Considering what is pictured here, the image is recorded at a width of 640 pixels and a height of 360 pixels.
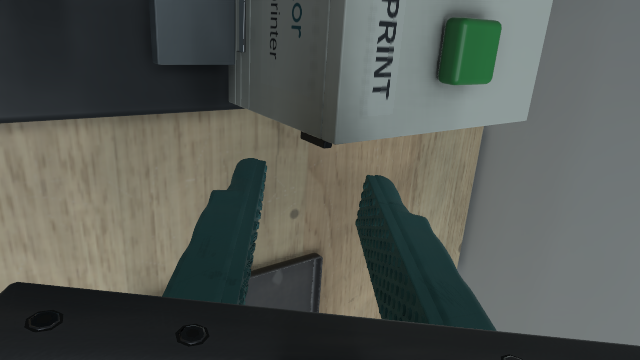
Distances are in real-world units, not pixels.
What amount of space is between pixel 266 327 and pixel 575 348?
2.10 inches

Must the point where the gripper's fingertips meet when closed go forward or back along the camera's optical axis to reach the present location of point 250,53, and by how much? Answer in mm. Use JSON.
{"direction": "forward", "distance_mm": 22}

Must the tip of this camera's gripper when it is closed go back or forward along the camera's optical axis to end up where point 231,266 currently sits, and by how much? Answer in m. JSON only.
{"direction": "back", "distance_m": 0.082}

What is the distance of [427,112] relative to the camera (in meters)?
0.190

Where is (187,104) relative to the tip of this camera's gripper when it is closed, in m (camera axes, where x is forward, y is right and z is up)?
(0.038, -0.063, 0.044)

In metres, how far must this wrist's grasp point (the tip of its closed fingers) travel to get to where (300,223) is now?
0.138

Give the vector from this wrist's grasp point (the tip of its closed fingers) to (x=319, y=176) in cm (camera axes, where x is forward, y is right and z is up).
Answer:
(13.2, 0.3, 0.8)

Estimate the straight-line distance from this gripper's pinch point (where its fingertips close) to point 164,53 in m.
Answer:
0.093

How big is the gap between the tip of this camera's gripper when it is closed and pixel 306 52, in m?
0.057

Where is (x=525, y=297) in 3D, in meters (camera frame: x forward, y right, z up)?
(0.412, 0.190, -0.109)

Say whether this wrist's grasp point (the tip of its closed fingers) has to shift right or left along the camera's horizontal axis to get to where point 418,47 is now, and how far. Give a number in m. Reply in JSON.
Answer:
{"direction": "right", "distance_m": 0.042}

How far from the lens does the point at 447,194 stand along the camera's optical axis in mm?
416

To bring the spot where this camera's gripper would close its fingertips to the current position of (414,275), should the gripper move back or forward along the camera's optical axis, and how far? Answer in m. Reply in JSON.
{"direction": "back", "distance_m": 0.072}

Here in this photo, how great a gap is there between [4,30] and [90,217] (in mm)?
99

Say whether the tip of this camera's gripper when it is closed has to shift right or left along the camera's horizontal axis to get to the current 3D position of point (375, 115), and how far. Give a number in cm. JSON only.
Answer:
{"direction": "right", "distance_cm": 2.5}

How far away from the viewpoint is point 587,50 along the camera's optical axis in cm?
34.0

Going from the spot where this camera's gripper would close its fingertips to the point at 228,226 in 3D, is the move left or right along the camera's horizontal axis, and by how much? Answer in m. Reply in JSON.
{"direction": "left", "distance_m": 0.021}

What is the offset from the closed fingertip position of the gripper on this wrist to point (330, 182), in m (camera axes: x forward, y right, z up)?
(0.140, 0.011, 0.004)

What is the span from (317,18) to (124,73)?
0.097 metres

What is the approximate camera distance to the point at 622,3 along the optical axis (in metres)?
0.317
